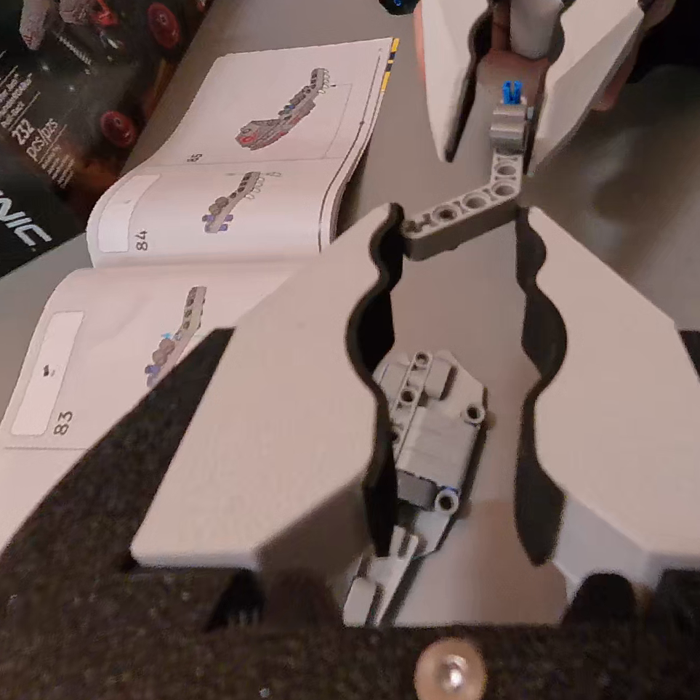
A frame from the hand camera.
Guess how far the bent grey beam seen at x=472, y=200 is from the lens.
132 millimetres.

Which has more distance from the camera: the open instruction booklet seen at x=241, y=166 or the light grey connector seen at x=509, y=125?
The open instruction booklet.

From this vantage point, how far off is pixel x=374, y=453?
77 millimetres.

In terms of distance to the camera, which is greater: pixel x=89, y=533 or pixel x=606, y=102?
Pixel x=606, y=102.

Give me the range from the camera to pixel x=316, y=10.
411 millimetres.

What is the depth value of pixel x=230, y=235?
288 millimetres.

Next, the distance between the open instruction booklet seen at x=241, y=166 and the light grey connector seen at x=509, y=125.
207 millimetres.

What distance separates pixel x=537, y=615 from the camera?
179 millimetres.

